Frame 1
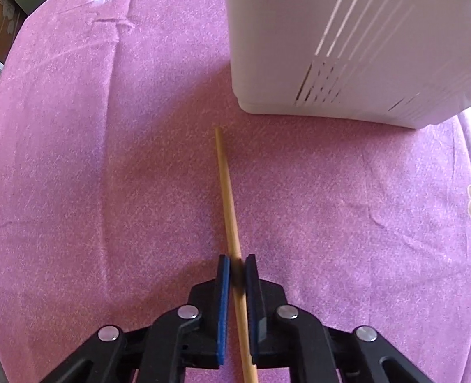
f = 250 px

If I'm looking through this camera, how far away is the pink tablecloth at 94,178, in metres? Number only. 0.137
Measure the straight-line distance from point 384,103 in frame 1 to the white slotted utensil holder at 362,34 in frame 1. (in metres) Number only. 0.060
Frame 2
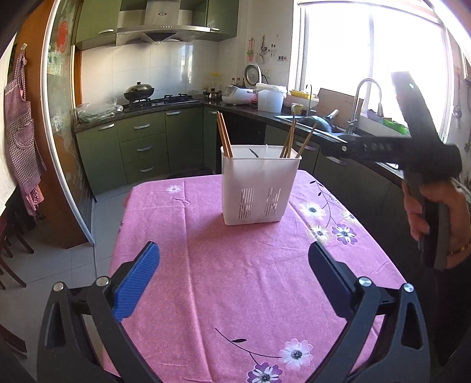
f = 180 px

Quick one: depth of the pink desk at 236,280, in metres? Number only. 0.279
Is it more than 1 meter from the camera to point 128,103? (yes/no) Yes.
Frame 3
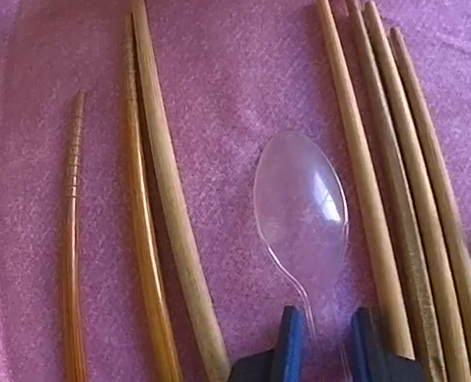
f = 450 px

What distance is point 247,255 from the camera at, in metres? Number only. 0.136
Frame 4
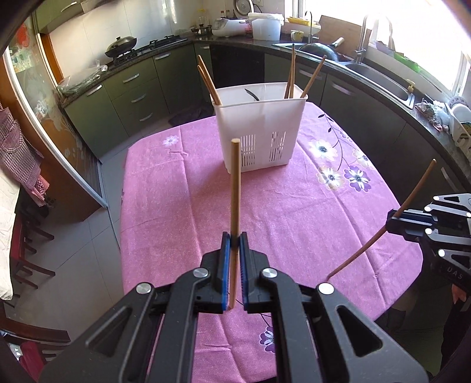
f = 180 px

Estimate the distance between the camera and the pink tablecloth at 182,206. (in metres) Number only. 0.328
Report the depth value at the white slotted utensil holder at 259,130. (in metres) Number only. 0.272
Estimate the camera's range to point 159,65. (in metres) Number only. 1.197
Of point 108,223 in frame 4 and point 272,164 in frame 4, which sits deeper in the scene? point 108,223 in frame 4
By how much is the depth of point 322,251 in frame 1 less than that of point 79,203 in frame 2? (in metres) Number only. 0.875
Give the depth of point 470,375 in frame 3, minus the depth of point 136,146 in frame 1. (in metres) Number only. -0.029
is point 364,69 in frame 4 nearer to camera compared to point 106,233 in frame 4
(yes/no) Yes.
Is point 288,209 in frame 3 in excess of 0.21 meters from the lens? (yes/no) No.
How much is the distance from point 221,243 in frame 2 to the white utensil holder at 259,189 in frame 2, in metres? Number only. 0.129
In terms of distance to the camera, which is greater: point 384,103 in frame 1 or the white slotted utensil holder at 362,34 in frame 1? point 384,103 in frame 1
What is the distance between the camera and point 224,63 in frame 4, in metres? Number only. 1.116
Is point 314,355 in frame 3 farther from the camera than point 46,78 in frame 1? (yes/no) No.
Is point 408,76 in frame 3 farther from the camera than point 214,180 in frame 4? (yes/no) No.
